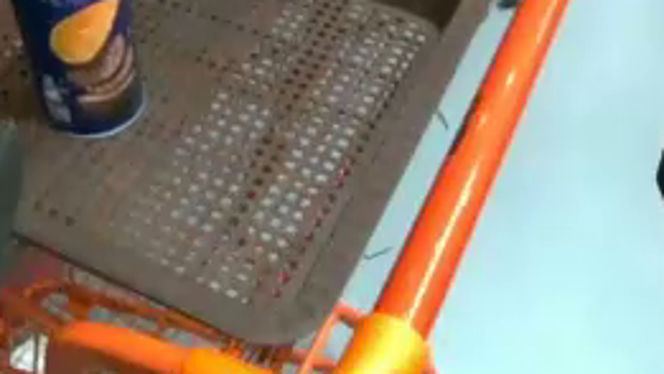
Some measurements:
pixel (408, 293) observed depth ... 13.5 in
estimated depth of pixel (113, 39) ... 18.4 in
depth of pixel (197, 41) ... 22.2 in
pixel (189, 138) observed depth ... 20.4 in
pixel (217, 248) depth from viewpoint ... 18.6 in
line length pixel (189, 138) to pixel (197, 41) ... 3.2 in
depth to pixel (90, 19) ... 17.6 in
